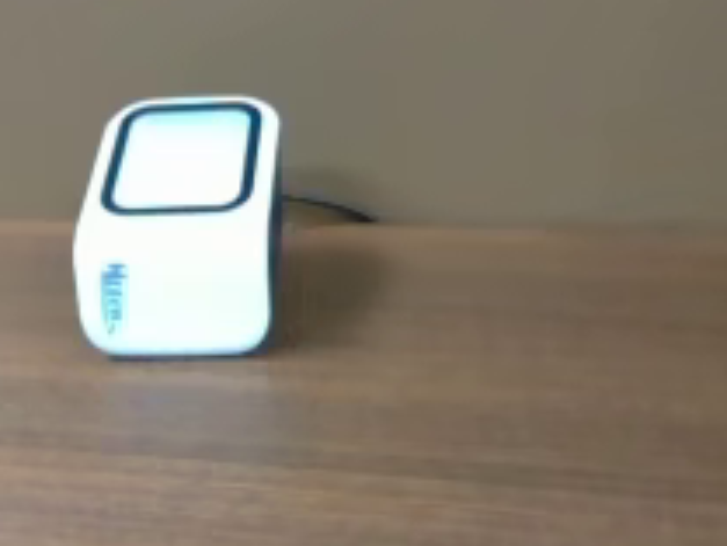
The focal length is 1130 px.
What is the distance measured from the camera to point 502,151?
620 millimetres

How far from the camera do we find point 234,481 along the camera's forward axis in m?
0.43

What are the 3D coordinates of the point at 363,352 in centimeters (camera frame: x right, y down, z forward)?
(-0.1, 3.6, 51.8)

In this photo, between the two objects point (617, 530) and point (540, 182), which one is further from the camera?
point (540, 182)

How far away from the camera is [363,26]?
599 millimetres

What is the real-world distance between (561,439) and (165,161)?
229 mm

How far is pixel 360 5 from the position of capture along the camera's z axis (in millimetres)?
594

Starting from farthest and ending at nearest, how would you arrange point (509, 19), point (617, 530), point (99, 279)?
1. point (509, 19)
2. point (99, 279)
3. point (617, 530)

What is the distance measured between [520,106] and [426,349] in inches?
6.37

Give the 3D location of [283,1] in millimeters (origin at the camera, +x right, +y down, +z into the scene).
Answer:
(-43, -145, 599)

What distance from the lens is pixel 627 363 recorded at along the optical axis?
0.50m

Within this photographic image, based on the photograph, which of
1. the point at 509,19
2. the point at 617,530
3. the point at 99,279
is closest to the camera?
the point at 617,530

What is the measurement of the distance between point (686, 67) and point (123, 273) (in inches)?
11.96

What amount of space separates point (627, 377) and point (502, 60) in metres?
0.19

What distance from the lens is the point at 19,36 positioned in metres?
0.63

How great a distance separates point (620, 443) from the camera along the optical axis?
0.45 m

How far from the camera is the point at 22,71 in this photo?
64.1 cm

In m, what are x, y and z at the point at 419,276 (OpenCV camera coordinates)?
(0.028, 0.001, 0.585)

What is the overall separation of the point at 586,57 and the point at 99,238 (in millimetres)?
267

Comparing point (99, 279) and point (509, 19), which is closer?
point (99, 279)

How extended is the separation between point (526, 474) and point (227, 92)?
0.30 metres

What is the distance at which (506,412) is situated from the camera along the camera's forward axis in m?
0.47

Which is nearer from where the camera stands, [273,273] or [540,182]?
[273,273]
